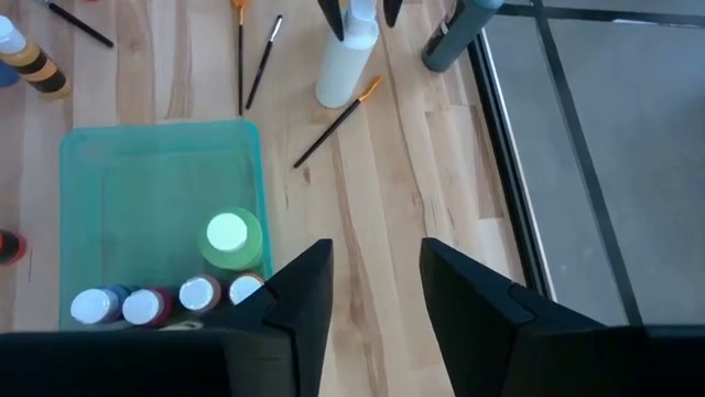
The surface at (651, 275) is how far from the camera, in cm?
Its depth is about 158.7 cm.
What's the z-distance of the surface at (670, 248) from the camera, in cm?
It's about 165.0 cm away.
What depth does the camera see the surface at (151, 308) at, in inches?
It's 11.4 in away.
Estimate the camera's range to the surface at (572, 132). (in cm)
Looks like 168.3 cm.
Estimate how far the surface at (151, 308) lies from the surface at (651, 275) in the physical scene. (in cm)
Looks like 200.4 cm.
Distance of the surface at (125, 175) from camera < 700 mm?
Yep
